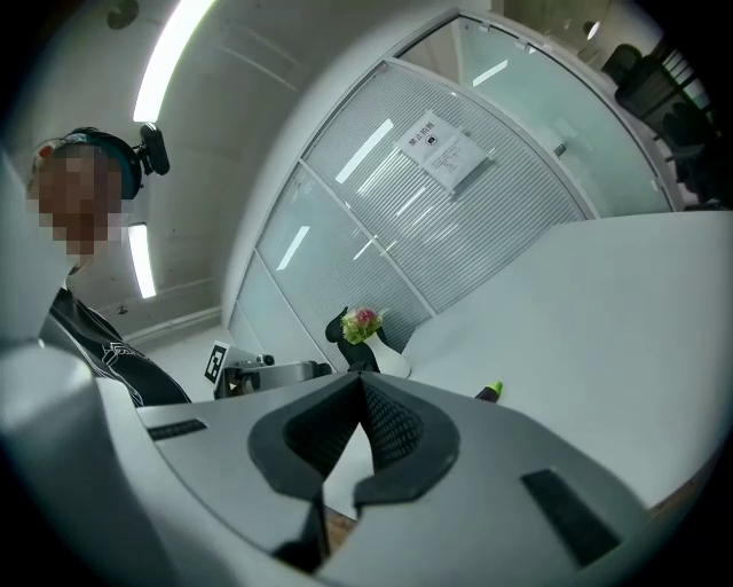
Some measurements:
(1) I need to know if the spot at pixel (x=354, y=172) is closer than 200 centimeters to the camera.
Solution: yes
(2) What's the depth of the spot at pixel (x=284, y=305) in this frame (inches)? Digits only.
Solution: 68.7
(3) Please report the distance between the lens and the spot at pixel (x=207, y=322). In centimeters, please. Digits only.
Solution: 275.7
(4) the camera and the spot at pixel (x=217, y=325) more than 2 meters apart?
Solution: yes
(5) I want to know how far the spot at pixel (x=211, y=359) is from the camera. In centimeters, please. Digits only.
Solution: 20.3
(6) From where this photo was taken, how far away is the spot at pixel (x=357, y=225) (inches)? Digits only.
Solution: 45.3
